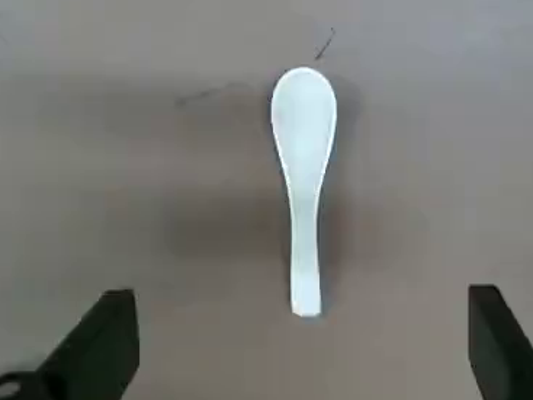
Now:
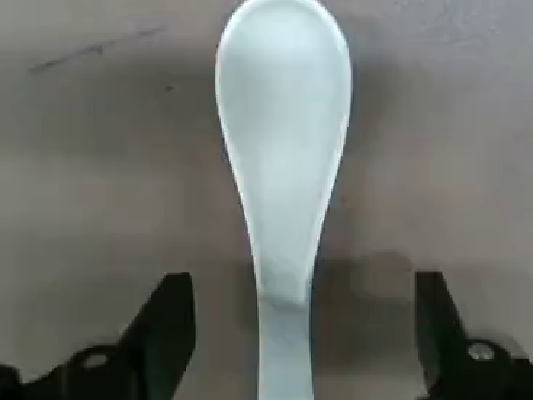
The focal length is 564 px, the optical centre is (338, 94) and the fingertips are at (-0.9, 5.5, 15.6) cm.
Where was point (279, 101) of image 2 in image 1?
[301, 119]
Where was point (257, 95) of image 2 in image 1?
[290, 116]
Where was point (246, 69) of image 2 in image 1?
[284, 104]
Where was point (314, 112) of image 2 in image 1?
[318, 125]
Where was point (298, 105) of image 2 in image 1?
[310, 121]
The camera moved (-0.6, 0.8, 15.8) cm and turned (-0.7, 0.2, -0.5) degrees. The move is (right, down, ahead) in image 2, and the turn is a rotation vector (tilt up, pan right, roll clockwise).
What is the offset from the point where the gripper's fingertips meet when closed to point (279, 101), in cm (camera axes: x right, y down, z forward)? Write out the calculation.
Match in image 1: (301, 119)
Lens distortion: small
Corrected for the turn = (301, 119) rotated by (0.7, -0.2, 0.5) degrees = (299, 112)
Shift in x = 299 - 279 = 20 px
Pixels from centre = 299 - 338 = -39 px
Depth = (focal length · move right - pixels from centre · move ahead) / shift = (564 · (-0.6) - (-39) · 15.8) / 20 = (-338.4 - (-616.2)) / 20 = 277.8 / 20 = 13.9 cm
Right of the camera = (x - centre x) · depth / focal length = (279 - 338) · 13.9 / 564 = -1.5 cm
Down from the camera = (y - centre y) · depth / focal length = (101 - 94) · 13.9 / 564 = 0.2 cm
From the fingertips = (right, down, depth) - fingertips = (-1.5, 0.2, 13.9) - (-0.9, 5.5, 15.6) = (-0.6, -5.3, -1.7) cm
Between the fingers? no
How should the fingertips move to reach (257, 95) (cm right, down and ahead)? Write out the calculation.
Match in image 1: (290, 116)
Lens distortion: small
Corrected for the turn = (290, 116) rotated by (0.7, -0.2, 0.5) degrees = (288, 109)
Shift in x = 288 - 257 = 31 px
Pixels from centre = 288 - 338 = -50 px
Depth = (focal length · move right - pixels from centre · move ahead) / shift = (564 · (-0.6) - (-50) · 15.8) / 31 = (-338.4 - (-790)) / 31 = 451.6 / 31 = 14.6 cm
Right of the camera = (x - centre x) · depth / focal length = (257 - 338) · 14.6 / 564 = -2.1 cm
Down from the camera = (y - centre y) · depth / focal length = (95 - 94) · 14.6 / 564 = 0.0 cm
From the fingertips = (right, down, depth) - fingertips = (-2.1, 0.0, 14.6) - (-0.9, 5.5, 15.6) = (-1.2, -5.5, -1.0) cm
Between the fingers? no
